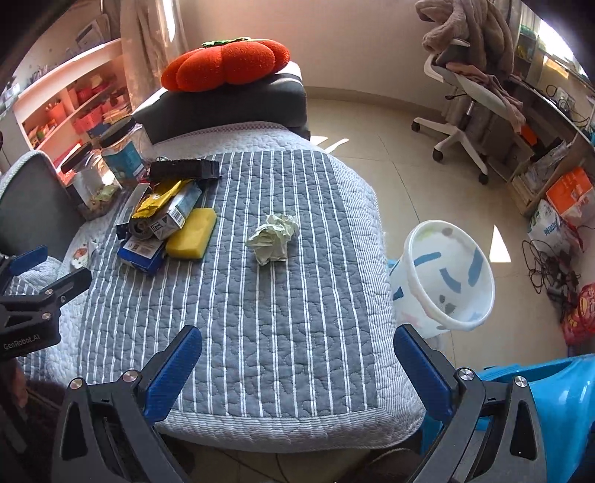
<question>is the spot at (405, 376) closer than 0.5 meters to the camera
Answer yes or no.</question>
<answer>yes</answer>
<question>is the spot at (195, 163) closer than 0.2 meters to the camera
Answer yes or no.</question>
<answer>no</answer>
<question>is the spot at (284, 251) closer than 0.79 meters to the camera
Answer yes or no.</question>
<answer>yes</answer>
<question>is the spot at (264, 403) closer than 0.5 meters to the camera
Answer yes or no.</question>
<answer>yes</answer>
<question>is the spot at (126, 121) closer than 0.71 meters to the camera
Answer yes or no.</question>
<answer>yes</answer>
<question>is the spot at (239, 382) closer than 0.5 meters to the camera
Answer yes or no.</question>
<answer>yes</answer>
